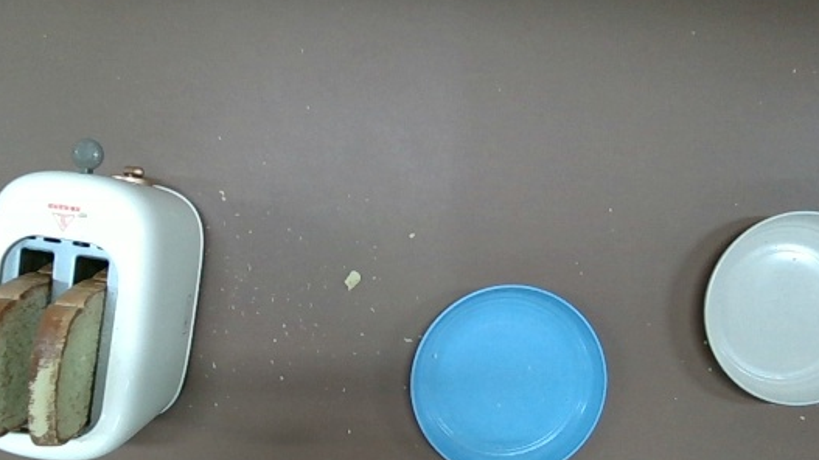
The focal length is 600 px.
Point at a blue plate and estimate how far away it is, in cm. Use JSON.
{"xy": [510, 384], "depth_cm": 61.7}
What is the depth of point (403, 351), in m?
0.619
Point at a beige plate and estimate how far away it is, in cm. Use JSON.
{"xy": [785, 306], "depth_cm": 61.6}
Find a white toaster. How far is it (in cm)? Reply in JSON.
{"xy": [153, 282], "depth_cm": 46.5}
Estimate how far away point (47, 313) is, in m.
0.394
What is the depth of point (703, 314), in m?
0.623
